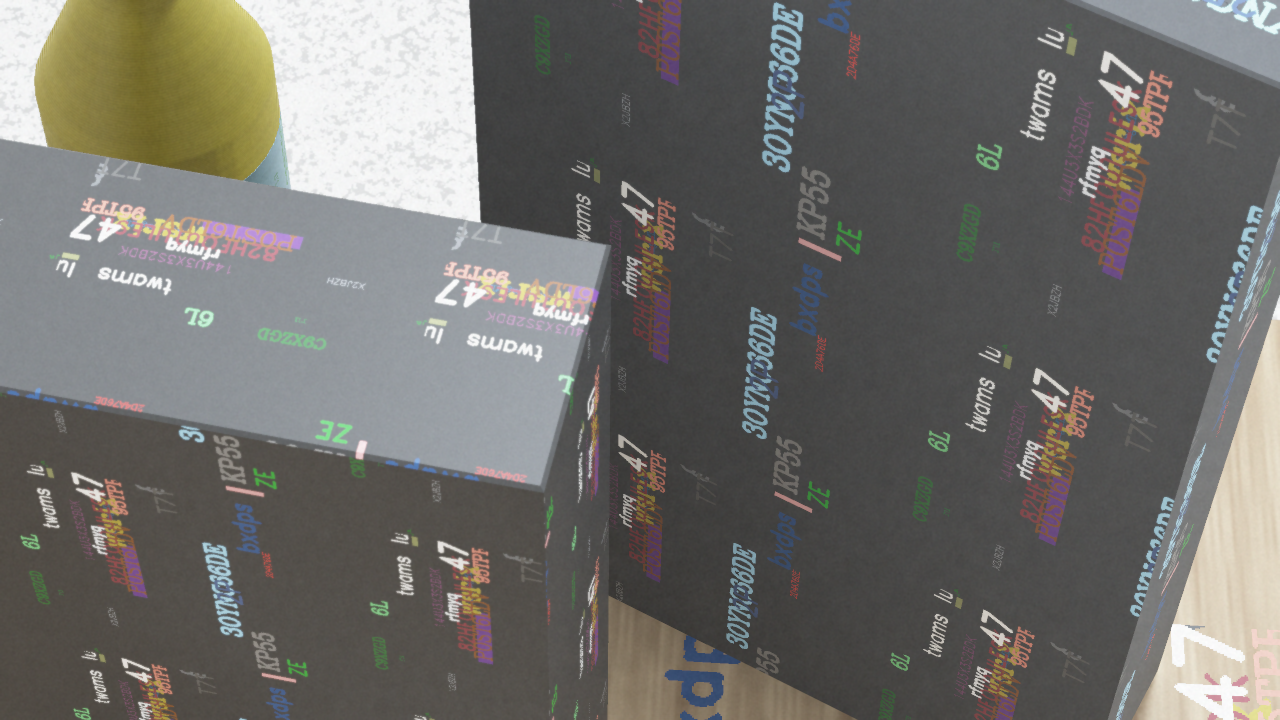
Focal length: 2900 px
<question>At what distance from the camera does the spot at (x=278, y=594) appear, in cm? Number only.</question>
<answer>53.9</answer>
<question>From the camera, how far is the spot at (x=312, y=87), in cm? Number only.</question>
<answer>183.7</answer>
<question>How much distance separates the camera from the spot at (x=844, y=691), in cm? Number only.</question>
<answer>78.8</answer>
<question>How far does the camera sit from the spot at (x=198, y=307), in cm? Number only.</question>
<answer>51.1</answer>
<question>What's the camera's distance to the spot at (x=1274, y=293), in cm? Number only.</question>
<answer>64.9</answer>
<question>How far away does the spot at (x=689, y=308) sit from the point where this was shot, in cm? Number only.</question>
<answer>68.8</answer>
